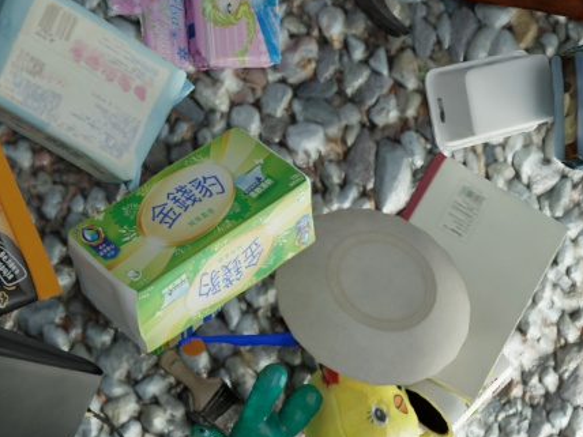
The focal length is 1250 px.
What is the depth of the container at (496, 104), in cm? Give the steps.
Opposite edges: (429, 111), (552, 88)
True size parallel to the image plane: about 12.3 cm
Size in pixels = sqrt((552 - 429)^2 + (111 - 88)^2) = 125 px
Distance = focal length * true size / size in pixels = 1250 * 12.3 / 125 = 123.0 cm
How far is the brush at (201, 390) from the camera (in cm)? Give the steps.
Opposite edges: (158, 360), (239, 416)
True size parallel to the image plane: about 8.9 cm
Size in pixels = sqrt((239 - 158)^2 + (416 - 360)^2) = 98 px
Distance = focal length * true size / size in pixels = 1250 * 8.9 / 98 = 113.5 cm
